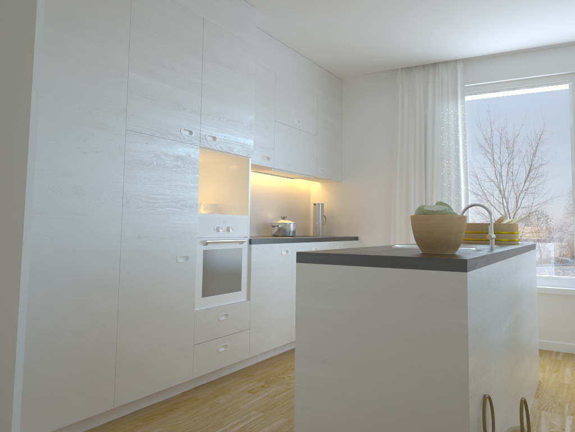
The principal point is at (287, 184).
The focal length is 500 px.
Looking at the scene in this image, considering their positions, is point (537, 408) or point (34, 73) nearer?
point (34, 73)

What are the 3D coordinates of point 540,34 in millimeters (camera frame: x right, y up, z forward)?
(2155, 1275, 4233)

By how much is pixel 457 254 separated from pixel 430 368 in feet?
1.44

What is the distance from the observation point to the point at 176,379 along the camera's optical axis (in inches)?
116

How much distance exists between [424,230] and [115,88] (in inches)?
69.4

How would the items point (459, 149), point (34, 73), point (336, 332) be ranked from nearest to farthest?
point (34, 73) → point (336, 332) → point (459, 149)

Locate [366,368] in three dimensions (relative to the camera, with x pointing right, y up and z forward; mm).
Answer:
(262, -610, 1649)

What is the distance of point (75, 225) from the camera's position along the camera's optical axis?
2.40m

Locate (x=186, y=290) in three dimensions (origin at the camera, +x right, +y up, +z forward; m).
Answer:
(-0.62, -0.65, 3.05)

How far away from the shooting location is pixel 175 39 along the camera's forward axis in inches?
119

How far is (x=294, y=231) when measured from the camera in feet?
15.7

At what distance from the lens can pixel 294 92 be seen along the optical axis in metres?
4.67

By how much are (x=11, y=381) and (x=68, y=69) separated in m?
1.64

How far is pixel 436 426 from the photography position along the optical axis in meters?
1.52

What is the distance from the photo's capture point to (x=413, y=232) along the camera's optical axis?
6.18ft

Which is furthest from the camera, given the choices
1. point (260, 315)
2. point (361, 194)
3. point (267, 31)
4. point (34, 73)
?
point (361, 194)

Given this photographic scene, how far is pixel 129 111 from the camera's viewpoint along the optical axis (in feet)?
8.89

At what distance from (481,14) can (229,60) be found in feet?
6.57

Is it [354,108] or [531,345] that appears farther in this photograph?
[354,108]

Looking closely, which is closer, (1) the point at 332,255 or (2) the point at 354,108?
(1) the point at 332,255

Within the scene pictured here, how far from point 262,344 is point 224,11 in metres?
2.43

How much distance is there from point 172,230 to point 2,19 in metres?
1.80

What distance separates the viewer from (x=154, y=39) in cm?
289
